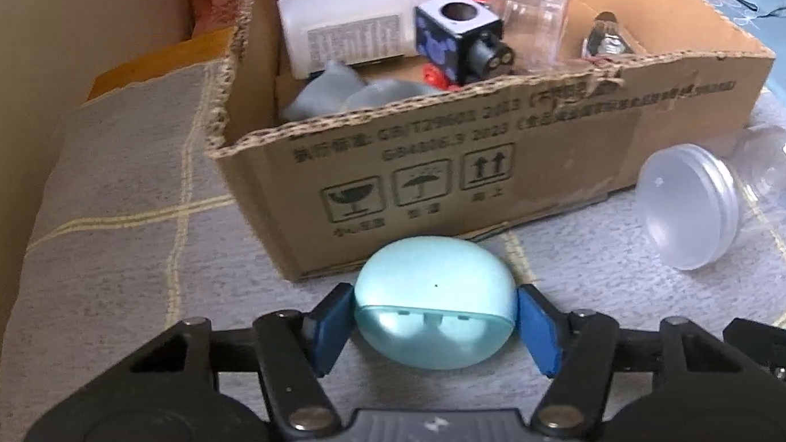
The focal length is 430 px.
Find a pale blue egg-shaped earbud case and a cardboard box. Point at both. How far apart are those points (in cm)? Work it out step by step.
Pale blue egg-shaped earbud case: pixel (435, 305), depth ≈ 13.0 cm
Cardboard box: pixel (418, 163), depth ≈ 13.7 cm
Gap in the image plane ≈ 4.5 cm
Depth gap = 13.7 − 13.0 = 0.7 cm
Total distance = √(gap in the image plane² + depth gap²) = √(4.5² + 0.7²) = 4.6 cm
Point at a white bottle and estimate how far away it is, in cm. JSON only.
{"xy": [349, 23], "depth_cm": 20.2}
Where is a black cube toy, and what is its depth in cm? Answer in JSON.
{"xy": [458, 40], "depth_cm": 17.5}
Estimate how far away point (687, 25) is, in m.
0.211
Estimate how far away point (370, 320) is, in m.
0.131
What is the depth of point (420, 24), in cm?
19.3
